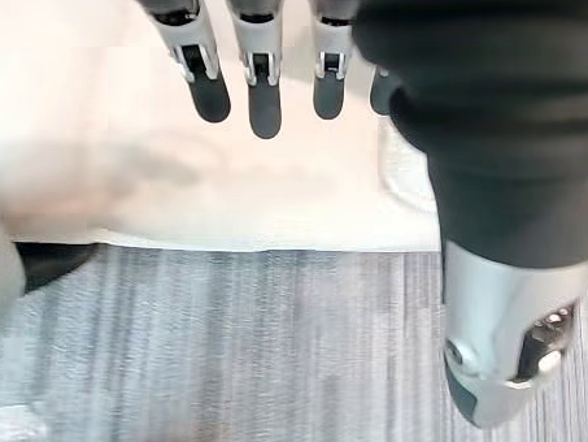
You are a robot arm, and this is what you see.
At what distance from the camera does the spot at (43, 352) appear, in inches? No need to be exact. Reply in plain English.
Answer: Somewhere near 20 in.
Depth order question: does the spot at (393, 182) come after the spot at (174, 306) going away from the camera? Return a boolean.
Answer: False
How do the spot at (201, 18) and the spot at (443, 412) compare, which is closer to the camera? Reply in plain English.
Answer: Going with the spot at (201, 18).
What is the distance between the camera and the spot at (83, 425), in inches? No need to be exact. Reply in plain English.
Answer: About 21 in.
